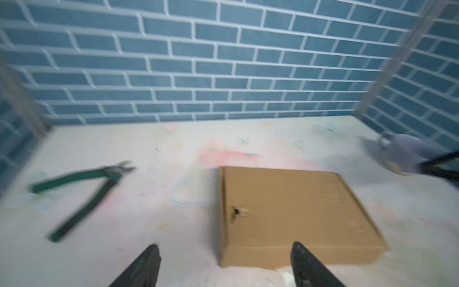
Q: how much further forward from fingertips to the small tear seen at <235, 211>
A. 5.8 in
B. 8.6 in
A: A
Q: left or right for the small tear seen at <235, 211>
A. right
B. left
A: A
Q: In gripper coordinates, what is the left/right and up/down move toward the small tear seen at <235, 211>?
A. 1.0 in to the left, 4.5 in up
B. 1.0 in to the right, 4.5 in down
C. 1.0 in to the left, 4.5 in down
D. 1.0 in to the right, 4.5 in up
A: B
